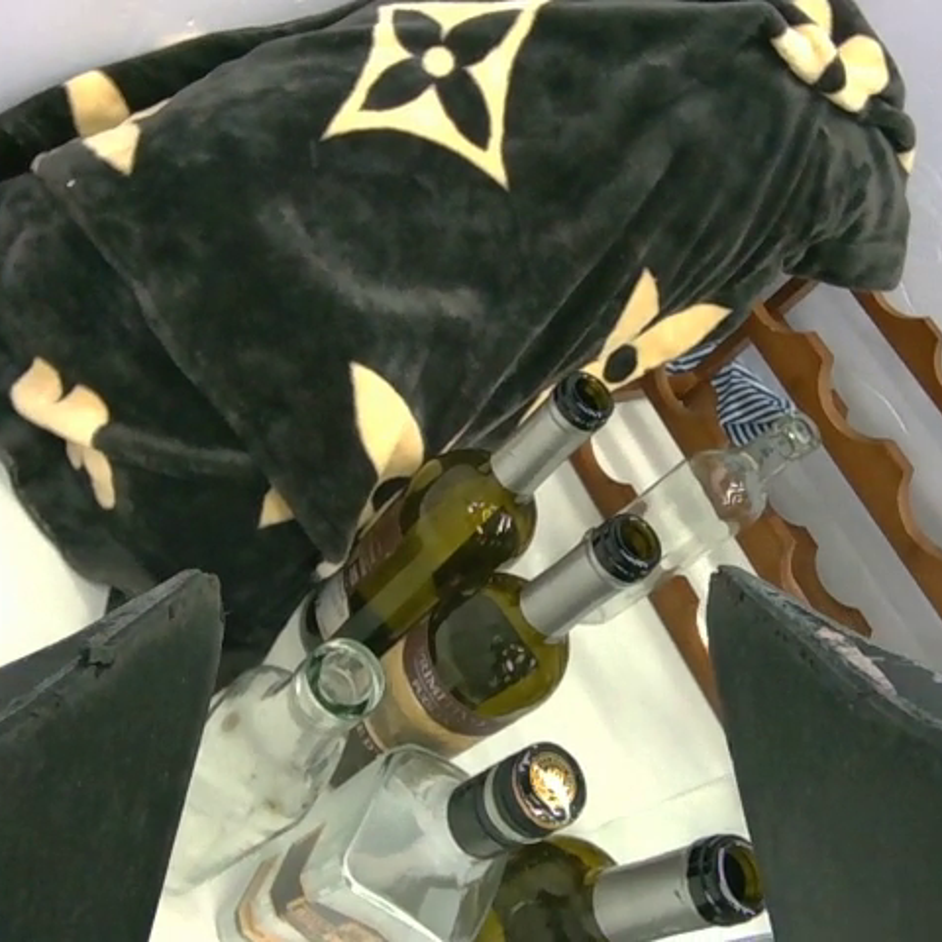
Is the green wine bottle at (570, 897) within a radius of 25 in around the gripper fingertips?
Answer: yes
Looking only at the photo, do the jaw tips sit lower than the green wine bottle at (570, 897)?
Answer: no
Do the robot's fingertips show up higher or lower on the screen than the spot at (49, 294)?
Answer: lower
